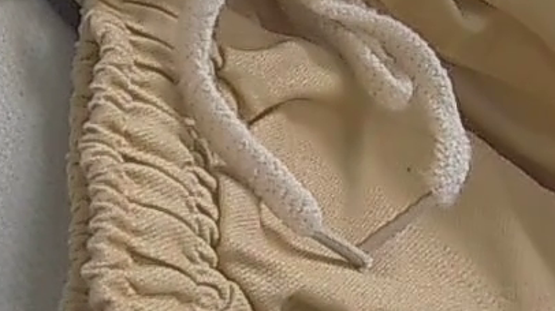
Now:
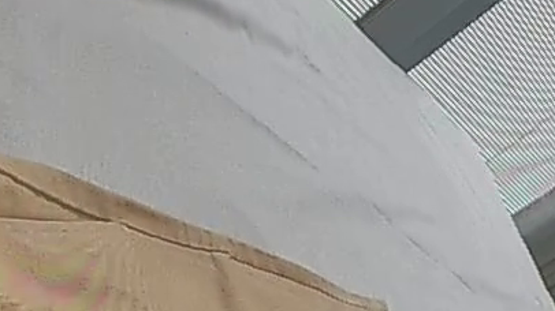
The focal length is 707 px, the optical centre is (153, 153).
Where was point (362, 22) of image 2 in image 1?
out of view
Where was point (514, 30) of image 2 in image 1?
out of view
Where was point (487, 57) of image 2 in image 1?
out of view
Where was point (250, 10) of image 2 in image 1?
out of view
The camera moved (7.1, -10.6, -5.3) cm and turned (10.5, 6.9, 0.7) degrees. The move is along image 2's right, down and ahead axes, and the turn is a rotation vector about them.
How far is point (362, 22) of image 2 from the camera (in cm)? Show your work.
In image 1: out of view, so can't triangulate
Depth by eye ≈ 153.7 cm
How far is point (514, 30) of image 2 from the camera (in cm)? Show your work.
In image 1: out of view, so can't triangulate
Depth by eye ≈ 149.1 cm
